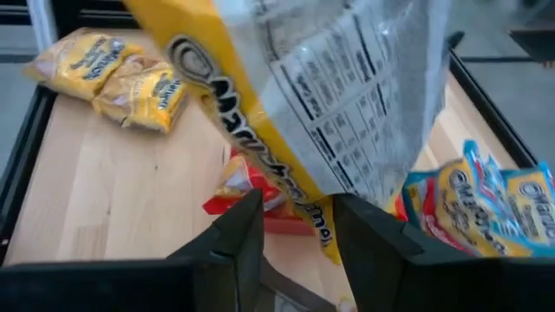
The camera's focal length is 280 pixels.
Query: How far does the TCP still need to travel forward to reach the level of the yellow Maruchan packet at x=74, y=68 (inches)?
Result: About 12.3 inches along the axis.
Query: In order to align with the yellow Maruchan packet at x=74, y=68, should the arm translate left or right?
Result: My answer: left.
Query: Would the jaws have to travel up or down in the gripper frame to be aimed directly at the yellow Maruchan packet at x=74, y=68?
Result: Go up.
